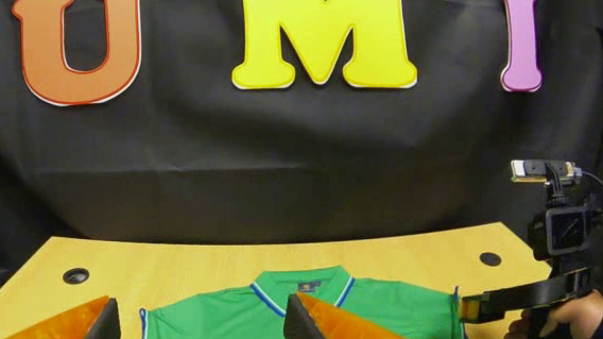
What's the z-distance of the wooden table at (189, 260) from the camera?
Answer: 58.9 cm
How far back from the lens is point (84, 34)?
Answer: 47.8 cm
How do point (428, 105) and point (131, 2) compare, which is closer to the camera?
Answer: point (131, 2)
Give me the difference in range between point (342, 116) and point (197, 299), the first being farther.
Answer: 10.4 cm
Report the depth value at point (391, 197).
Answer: 67.2 cm
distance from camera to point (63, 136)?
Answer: 51.9 cm
